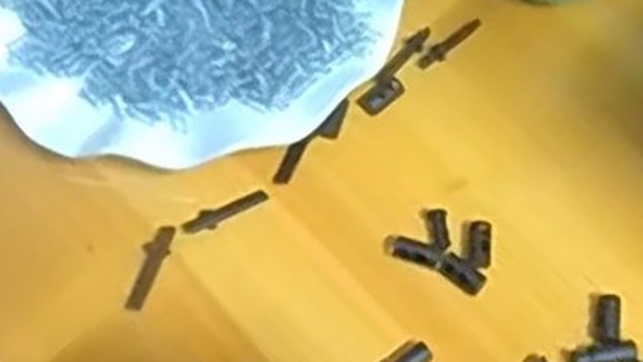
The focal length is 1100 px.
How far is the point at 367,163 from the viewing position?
45.9 centimetres

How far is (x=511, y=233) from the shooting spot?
44.3 cm

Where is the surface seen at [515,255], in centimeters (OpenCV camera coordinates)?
(7.8, 3.0, 43.8)

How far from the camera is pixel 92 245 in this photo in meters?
0.441

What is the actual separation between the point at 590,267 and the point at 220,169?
0.507ft

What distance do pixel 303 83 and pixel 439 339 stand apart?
4.71 inches

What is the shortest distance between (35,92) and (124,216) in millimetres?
62

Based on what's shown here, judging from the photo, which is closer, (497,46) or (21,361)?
(21,361)

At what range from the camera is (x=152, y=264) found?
0.438 meters

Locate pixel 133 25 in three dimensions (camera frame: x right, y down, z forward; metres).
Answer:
(-0.079, -0.066, 0.476)

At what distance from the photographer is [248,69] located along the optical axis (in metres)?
0.465

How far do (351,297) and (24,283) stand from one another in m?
0.124

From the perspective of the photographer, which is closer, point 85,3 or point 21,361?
point 21,361

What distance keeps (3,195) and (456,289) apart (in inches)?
7.15

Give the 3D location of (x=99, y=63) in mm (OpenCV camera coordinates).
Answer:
(-92, -49, 467)

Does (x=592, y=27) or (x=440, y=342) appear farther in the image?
(x=592, y=27)

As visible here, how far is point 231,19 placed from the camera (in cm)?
47.7

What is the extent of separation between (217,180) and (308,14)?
8.3cm

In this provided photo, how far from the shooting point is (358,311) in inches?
16.74

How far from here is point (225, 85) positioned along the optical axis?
1.520ft

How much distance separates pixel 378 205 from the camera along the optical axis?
0.449 m
